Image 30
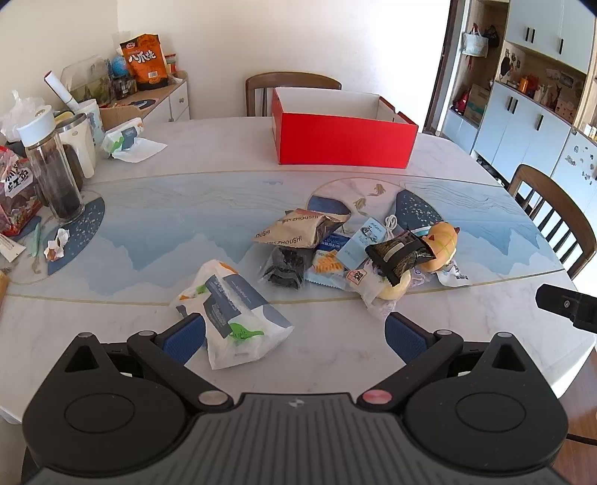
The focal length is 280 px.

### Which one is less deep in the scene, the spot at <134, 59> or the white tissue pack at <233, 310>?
The white tissue pack at <233, 310>

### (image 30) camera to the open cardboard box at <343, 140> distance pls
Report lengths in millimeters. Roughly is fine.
501 millimetres

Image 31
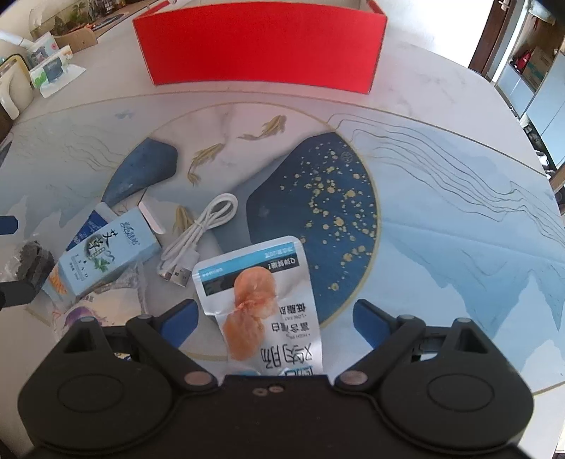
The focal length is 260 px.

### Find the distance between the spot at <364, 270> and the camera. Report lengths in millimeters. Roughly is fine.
177 millimetres

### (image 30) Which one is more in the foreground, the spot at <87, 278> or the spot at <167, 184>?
The spot at <87, 278>

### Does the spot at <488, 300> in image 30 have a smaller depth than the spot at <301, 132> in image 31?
No

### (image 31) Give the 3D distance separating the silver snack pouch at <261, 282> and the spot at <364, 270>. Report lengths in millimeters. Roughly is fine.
73 millimetres

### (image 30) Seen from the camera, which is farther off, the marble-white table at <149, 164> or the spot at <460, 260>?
The marble-white table at <149, 164>

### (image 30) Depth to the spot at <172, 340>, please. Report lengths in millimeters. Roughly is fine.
102 millimetres

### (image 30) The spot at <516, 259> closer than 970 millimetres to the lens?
Yes

